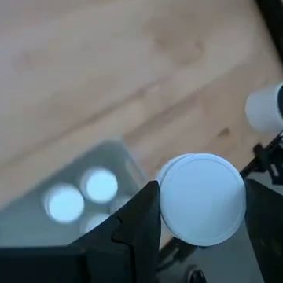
- pixel column 230, row 121 z distance from camera: 49.4 centimetres
- closer to viewer pixel column 82, row 166 vs the white pill bottle @ column 201, row 198: the white pill bottle @ column 201, row 198
- additional distance pixel column 203, row 88 beyond pixel column 20, row 213: 14.3 centimetres
- depth at pixel column 226, row 212: 9.4 centimetres
- more distant: pixel column 156, row 185 or pixel column 84, row 266: pixel column 156, row 185
